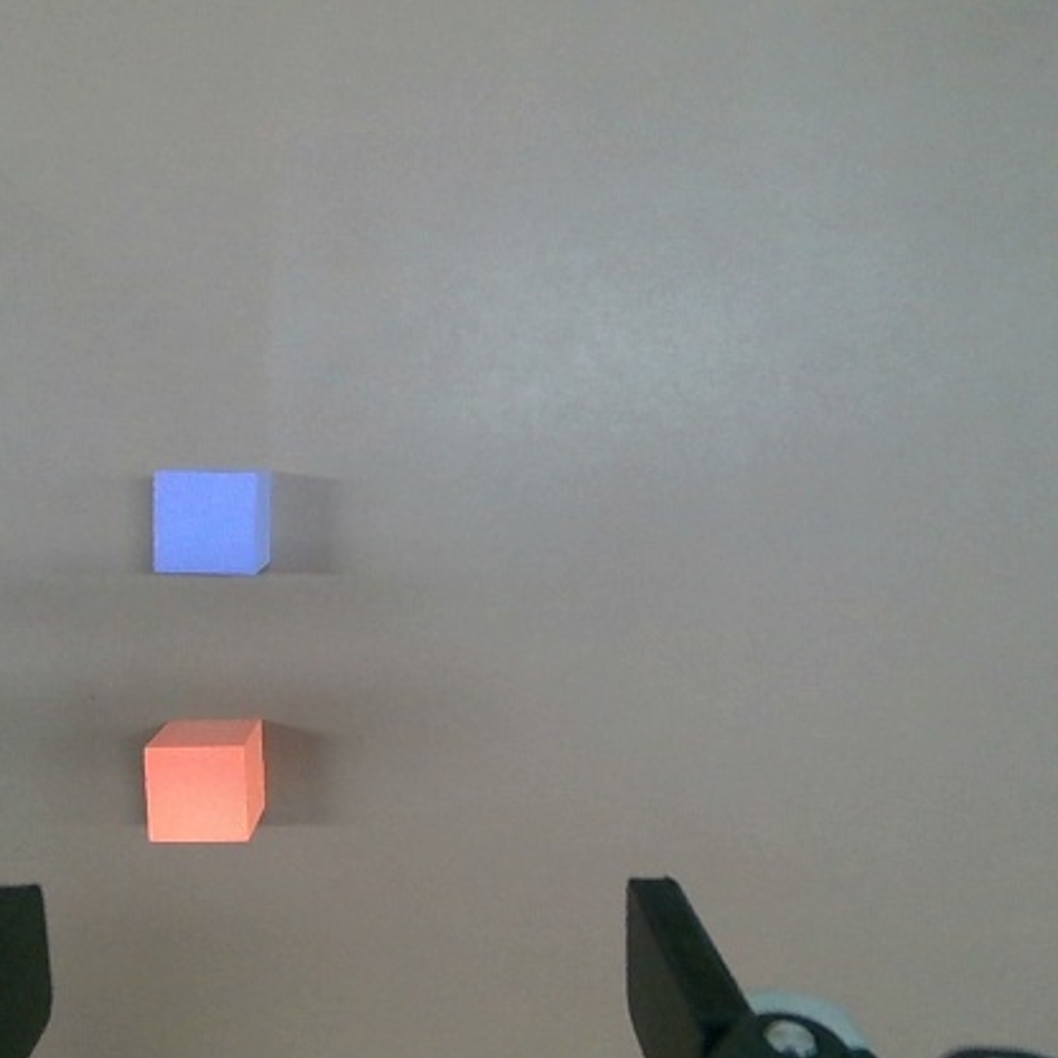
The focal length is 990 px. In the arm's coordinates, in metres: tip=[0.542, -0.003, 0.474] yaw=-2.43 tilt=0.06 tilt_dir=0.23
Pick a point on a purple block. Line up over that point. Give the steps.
Purple block: at (209, 525)
Spot straight below the gripper: (420, 567)
Offset right in the picture ≈ -0.122 m
Offset up in the picture ≈ 0.034 m
Picture right, in the arm's axes = (cos(yaw), sin(yaw)) = (cos(-2.43), sin(-2.43)) = (-0.757, -0.653)
Picture up, in the arm's axes = (-sin(yaw), cos(yaw)) = (0.653, -0.757)
Move = offset right × picture right + offset up × picture up = -0.122 × (-0.757, -0.653) + 0.034 × (0.653, -0.757) = (0.115, 0.054) m
Goal = tip + move = (0.542, -0.003) + (0.115, 0.054) = (0.657, 0.051) m
Distance to move = √(0.115² + 0.054²) = 0.127 m
Lined up before the move (within 0.02 m)? 0.127 ≥ 0.02, so no
